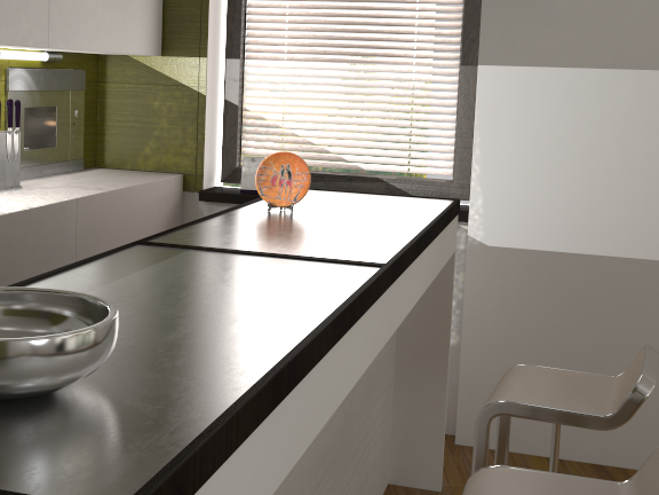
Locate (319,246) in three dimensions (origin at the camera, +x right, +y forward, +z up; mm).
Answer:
(-26, 2656, 2)

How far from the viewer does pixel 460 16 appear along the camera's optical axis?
14.9 ft

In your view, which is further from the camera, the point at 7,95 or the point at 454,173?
the point at 454,173

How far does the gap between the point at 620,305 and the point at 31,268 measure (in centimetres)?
237

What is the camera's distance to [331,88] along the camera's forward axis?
4731 mm

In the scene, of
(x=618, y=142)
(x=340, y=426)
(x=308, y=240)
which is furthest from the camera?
(x=618, y=142)

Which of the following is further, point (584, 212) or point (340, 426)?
point (584, 212)

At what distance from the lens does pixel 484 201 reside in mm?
4329

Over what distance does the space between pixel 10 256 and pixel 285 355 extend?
196cm

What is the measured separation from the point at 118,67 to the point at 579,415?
2938 millimetres

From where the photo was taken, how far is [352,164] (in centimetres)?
476

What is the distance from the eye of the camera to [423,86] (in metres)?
4.62

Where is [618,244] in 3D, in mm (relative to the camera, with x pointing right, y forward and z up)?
(1181, 4233, 15)

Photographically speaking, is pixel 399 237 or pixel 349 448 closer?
pixel 399 237

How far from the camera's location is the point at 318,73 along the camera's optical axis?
4.73 meters

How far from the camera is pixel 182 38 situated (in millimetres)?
4647

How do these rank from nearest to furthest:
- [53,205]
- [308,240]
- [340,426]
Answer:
[308,240]
[340,426]
[53,205]

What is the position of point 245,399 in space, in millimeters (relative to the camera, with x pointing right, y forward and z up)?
(-115, 1390, -205)

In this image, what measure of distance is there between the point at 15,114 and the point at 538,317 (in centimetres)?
230

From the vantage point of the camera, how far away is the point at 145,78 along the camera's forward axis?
4722 mm

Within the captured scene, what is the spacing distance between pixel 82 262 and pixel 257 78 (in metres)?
2.68

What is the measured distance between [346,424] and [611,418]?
2.72ft

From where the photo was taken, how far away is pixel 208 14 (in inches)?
181
